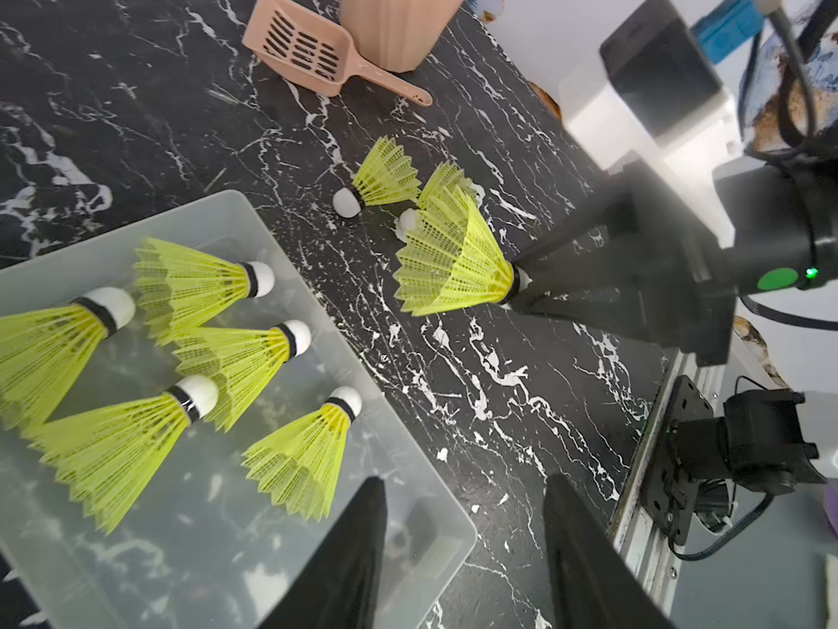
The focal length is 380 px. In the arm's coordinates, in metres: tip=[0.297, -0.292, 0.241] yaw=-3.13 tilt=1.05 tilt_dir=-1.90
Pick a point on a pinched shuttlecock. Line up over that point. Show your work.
Pinched shuttlecock: at (16, 360)
Spot straight below the gripper: (315, 497)
Error right in the picture ≈ -0.154 m
Error up in the picture ≈ 0.055 m
Picture right, in the arm's axes = (cos(yaw), sin(yaw)) = (cos(-3.13), sin(-3.13)) = (-1.000, -0.012)
Picture up, in the arm's axes = (-sin(yaw), cos(yaw)) = (0.012, -1.000)
Move = error right × picture right + error up × picture up = -0.154 × (-1.000, -0.012) + 0.055 × (0.012, -1.000) = (0.155, -0.053) m
Goal = tip + move = (0.297, -0.292) + (0.155, -0.053) = (0.452, -0.345) m
Length of the move = √(0.155² + (-0.053)²) = 0.164 m
Lined up before the move (within 0.02 m)? 0.164 ≥ 0.02, so no
